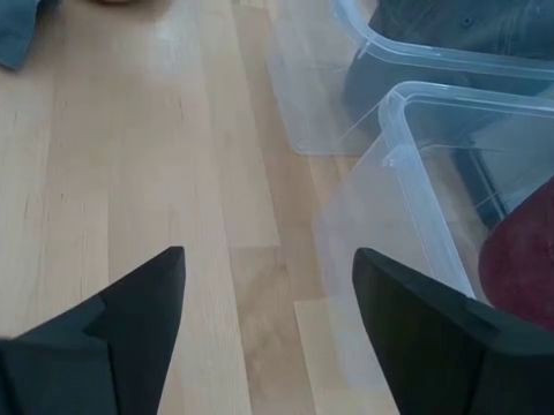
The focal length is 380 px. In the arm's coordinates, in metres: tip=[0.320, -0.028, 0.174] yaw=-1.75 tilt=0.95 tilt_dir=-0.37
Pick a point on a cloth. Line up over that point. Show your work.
Cloth: at (543, 253)
Going straight down, the gripper lands at: (184, 369)
Gap right in the picture: about 0.261 m
Gap up in the picture: about 0.084 m
Picture right, in the arm's axes = (cos(yaw), sin(yaw)) = (cos(-1.75), sin(-1.75)) = (-0.178, -0.984)
Picture up, in the arm's axes = (-sin(yaw), cos(yaw)) = (0.984, -0.178)
Move = gap right * picture right + gap up * picture up = 0.261 * (-0.178, -0.984) + 0.084 * (0.984, -0.178) = (0.036, -0.272) m
Goal = tip + move = (0.320, -0.028) + (0.036, -0.272) = (0.356, -0.300) m
Length of the move = sqrt(0.036^2 + (-0.272)^2) = 0.274 m
Already lined up (within 0.02 m)? 0.274 >= 0.02, so no
